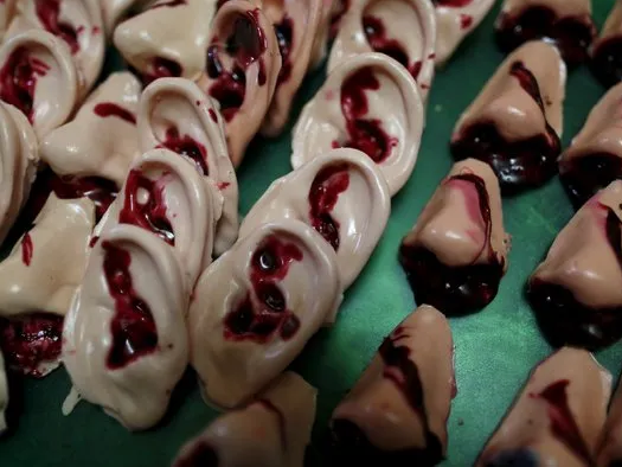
Checking: how far is the pale beige candy at column 94, row 332 from my camera right now? (Unit: cm)
Answer:
36.0 centimeters
Grasp planning: width of the pale beige candy at column 94, row 332? (Unit: cm)
Answer:
3.9 centimeters
How long is the pale beige candy at column 94, row 332, as best you can tell? (Unit: cm)
Answer:
6.2 centimeters
